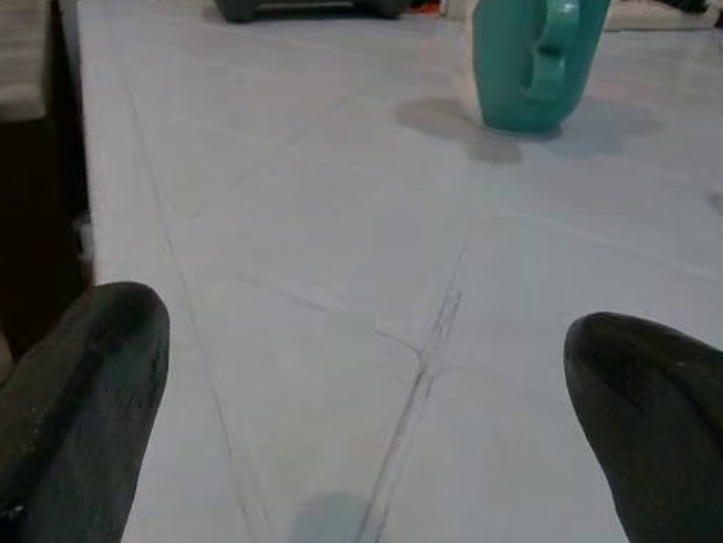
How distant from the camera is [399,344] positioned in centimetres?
20.2

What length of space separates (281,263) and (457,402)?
90mm

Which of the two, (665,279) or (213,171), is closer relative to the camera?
(665,279)

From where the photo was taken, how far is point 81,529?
0.215ft

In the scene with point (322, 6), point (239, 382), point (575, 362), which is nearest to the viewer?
point (575, 362)

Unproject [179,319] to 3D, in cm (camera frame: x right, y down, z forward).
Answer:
(-6.0, 1.6, 20.2)

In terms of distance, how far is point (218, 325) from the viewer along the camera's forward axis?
0.662 ft

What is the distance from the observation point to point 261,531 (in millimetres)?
141

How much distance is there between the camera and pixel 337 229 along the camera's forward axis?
0.862ft

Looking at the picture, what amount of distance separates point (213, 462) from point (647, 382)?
0.11 metres

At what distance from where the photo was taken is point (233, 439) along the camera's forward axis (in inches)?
6.38

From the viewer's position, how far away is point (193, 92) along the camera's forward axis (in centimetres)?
40.5

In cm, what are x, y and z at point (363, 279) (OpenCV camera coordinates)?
(0.0, 0.3, 23.2)

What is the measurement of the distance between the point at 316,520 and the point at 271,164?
0.681 ft

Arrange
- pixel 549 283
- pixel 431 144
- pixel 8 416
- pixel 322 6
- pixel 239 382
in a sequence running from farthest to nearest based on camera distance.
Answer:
pixel 322 6 > pixel 431 144 > pixel 549 283 > pixel 239 382 > pixel 8 416

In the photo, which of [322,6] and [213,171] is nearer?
[213,171]

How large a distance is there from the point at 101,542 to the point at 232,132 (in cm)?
30.1

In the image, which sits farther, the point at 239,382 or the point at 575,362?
the point at 239,382

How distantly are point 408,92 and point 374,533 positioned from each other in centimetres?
34.8

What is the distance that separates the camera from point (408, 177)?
315 mm

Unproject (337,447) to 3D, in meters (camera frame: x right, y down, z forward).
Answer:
(-0.007, 0.047, 0.164)

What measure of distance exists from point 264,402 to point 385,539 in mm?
52

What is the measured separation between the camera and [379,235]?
10.30 inches
